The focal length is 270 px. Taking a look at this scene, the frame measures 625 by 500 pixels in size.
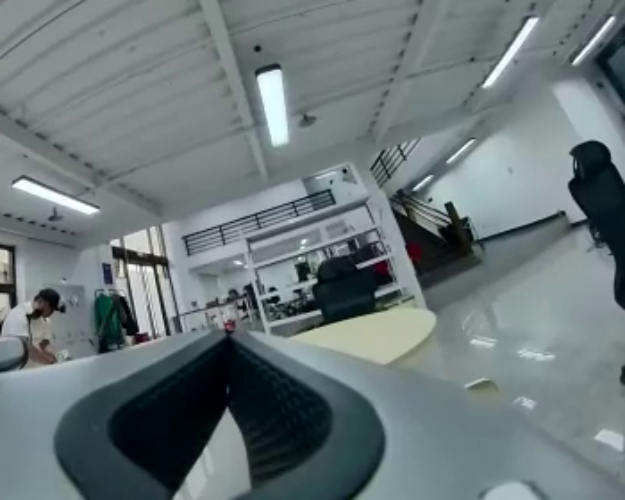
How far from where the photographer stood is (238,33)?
155.1 cm

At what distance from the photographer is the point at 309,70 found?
2.317 meters

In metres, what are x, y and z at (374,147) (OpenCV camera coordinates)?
(1.052, -1.620, 4.268)

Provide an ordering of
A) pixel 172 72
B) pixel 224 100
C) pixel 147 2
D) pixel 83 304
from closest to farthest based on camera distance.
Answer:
pixel 147 2
pixel 172 72
pixel 224 100
pixel 83 304

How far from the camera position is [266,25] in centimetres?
159.8

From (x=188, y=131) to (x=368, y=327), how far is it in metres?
2.489

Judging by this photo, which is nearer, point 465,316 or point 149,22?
point 149,22

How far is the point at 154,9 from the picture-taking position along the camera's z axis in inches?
41.65

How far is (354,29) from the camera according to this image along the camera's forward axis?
77.94 inches

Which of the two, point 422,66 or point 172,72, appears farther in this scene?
point 422,66

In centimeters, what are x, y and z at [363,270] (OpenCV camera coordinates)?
(40.7, 16.6, 224.4)

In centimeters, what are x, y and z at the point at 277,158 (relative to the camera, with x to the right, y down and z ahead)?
(-49.1, -139.2, 392.1)

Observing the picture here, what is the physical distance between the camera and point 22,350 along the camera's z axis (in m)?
0.153

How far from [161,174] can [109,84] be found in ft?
5.585

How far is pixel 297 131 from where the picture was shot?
3370mm

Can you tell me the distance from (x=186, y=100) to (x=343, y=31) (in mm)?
1579

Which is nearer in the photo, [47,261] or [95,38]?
[95,38]

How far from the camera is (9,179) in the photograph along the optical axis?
5.560 feet

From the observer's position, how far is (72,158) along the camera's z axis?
1.949m

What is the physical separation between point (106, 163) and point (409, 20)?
3577 mm

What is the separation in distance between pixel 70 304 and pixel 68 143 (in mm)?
2761

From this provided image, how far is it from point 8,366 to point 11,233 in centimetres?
480.0

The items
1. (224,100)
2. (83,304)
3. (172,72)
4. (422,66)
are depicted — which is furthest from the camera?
(83,304)
